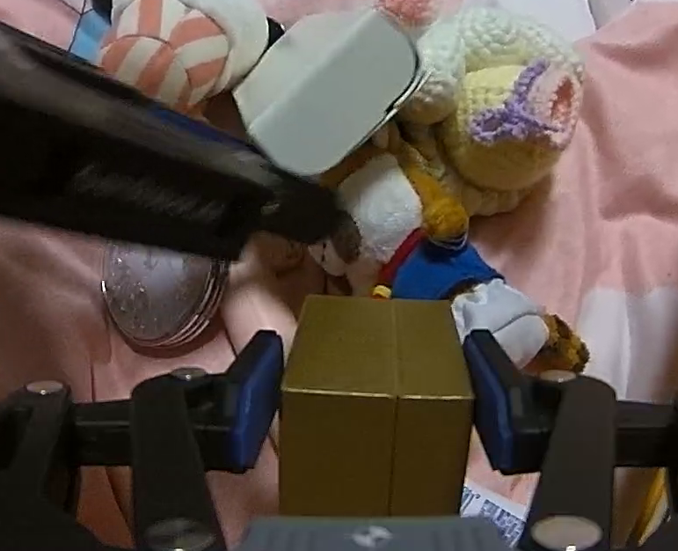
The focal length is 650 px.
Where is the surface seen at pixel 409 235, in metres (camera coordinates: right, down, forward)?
(0.025, -0.014, 0.234)

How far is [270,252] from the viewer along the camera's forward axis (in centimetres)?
27.0

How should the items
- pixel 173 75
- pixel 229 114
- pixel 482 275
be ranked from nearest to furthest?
pixel 482 275, pixel 173 75, pixel 229 114

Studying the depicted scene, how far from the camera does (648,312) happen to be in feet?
0.839

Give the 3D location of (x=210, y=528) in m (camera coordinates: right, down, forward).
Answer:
(-0.013, 0.026, 0.063)

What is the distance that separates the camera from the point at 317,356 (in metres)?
0.137

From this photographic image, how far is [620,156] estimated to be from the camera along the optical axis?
28.2 centimetres

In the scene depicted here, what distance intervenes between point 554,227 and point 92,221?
0.223 m

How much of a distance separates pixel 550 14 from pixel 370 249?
20.5 cm

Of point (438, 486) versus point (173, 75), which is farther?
point (173, 75)

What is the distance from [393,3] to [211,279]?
137 mm

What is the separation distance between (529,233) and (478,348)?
0.154 meters

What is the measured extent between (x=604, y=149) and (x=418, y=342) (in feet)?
0.624

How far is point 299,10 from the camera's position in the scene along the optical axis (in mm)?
351

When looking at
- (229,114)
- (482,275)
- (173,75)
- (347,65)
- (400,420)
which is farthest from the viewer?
(229,114)

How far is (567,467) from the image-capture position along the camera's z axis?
0.241 ft

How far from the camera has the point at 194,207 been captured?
10.7cm

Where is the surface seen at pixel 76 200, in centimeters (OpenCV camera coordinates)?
(-3.9, -1.0, 9.2)

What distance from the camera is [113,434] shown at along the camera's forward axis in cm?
9.1

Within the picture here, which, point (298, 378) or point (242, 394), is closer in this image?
point (242, 394)

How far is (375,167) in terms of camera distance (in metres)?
0.238

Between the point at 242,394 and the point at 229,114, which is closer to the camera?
the point at 242,394

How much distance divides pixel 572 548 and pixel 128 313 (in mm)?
242
